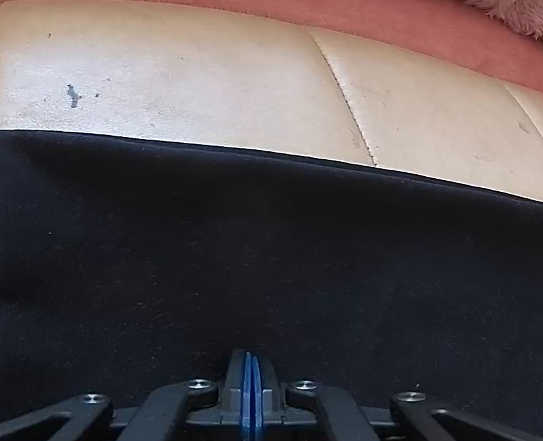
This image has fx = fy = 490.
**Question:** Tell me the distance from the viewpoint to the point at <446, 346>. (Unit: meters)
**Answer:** 0.190 meters

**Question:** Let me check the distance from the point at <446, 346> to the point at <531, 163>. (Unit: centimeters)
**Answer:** 20.3 centimeters

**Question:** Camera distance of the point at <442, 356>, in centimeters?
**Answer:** 18.7 centimeters

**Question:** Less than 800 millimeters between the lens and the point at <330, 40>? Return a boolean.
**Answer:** true

